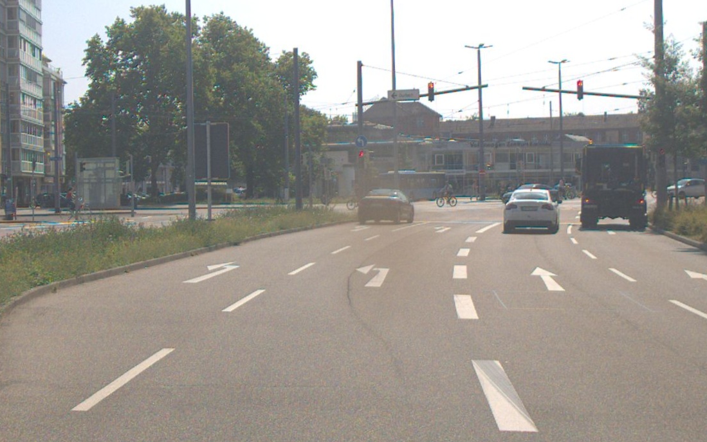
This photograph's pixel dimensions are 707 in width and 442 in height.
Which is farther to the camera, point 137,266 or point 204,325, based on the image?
point 137,266

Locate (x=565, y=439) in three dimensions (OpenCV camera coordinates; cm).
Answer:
(131, 129, 664)

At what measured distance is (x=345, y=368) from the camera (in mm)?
9099

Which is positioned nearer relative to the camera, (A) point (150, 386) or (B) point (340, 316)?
(A) point (150, 386)

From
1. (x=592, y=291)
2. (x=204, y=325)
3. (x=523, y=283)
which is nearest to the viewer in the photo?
(x=204, y=325)

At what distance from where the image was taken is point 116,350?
998 cm

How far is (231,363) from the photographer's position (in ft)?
30.4

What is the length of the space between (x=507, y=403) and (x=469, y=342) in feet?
9.97

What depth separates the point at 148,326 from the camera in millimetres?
11522

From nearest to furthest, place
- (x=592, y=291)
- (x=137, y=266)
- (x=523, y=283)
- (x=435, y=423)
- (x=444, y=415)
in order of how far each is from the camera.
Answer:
(x=435, y=423) → (x=444, y=415) → (x=592, y=291) → (x=523, y=283) → (x=137, y=266)

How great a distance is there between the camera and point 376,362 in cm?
942

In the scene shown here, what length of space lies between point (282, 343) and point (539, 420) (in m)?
3.98

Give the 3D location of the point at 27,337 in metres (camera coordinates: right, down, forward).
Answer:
(-3.40, 1.16, 10.66)

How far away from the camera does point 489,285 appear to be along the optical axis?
56.0ft

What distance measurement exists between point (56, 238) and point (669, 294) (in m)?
10.2

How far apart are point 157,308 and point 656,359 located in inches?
242

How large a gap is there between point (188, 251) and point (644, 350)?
14.5 meters

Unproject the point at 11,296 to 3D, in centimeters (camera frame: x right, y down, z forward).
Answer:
(-403, 86, 1200)

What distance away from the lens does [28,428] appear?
6.72m

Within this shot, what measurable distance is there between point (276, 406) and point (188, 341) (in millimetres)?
3381

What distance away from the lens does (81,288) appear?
15.7 metres

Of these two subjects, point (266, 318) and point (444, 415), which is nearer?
point (444, 415)

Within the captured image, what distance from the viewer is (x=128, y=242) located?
2271 centimetres
